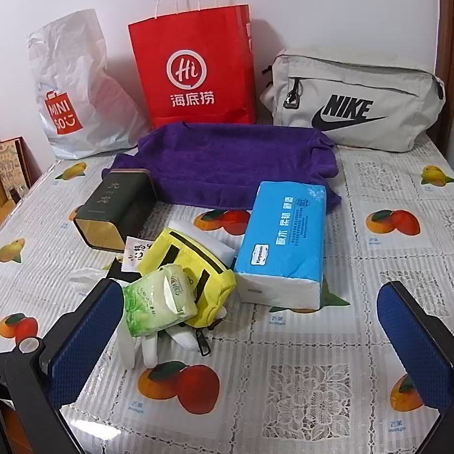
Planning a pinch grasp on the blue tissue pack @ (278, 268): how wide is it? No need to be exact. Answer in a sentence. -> From the image, the width of the blue tissue pack @ (278, 268) is estimated at 85 mm.
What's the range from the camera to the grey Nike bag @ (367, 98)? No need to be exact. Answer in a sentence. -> Looking through the camera, the grey Nike bag @ (367, 98) is about 512 mm away.
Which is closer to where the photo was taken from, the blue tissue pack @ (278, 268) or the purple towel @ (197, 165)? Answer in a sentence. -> In this photo, of the blue tissue pack @ (278, 268) and the purple towel @ (197, 165), the one closer to the camera is the blue tissue pack.
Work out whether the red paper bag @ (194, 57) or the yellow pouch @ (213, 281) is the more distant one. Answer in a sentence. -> In this photo, of the red paper bag @ (194, 57) and the yellow pouch @ (213, 281), the more distant one is the red paper bag.
